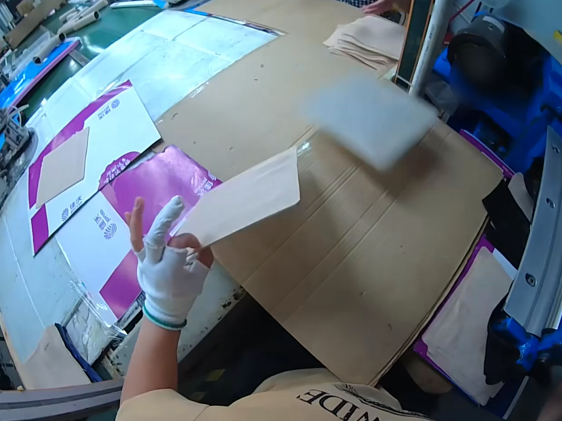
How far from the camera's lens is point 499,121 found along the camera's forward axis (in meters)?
0.49

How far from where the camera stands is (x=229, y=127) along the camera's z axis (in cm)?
58.3

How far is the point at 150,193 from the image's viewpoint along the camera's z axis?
539mm

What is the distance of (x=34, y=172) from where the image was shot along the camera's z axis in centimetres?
64.3

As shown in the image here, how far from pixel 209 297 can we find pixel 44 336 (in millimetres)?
420

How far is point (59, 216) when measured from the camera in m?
0.55

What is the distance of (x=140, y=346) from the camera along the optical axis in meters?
0.28

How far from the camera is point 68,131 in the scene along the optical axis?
26.82 inches

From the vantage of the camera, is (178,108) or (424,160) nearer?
(424,160)

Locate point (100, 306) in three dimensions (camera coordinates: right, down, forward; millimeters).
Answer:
(-369, 194, 457)

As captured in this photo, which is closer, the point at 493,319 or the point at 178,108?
the point at 493,319

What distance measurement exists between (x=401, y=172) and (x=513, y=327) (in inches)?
13.99

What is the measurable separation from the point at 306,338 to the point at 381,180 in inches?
12.17

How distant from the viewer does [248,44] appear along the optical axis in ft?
2.38

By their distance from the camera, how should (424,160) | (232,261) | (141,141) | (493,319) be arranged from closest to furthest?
1. (493,319)
2. (232,261)
3. (424,160)
4. (141,141)

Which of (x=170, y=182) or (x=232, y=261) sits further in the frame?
(x=170, y=182)

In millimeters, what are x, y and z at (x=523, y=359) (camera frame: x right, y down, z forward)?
(270, 162, 184)

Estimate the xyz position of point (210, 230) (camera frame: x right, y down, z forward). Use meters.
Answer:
(-0.082, 0.023, 0.318)

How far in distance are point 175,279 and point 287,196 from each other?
0.14 meters

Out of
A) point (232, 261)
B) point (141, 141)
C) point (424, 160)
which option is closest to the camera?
point (232, 261)

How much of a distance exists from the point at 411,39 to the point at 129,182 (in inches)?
26.71

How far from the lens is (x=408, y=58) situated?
495 mm

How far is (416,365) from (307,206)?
359 mm
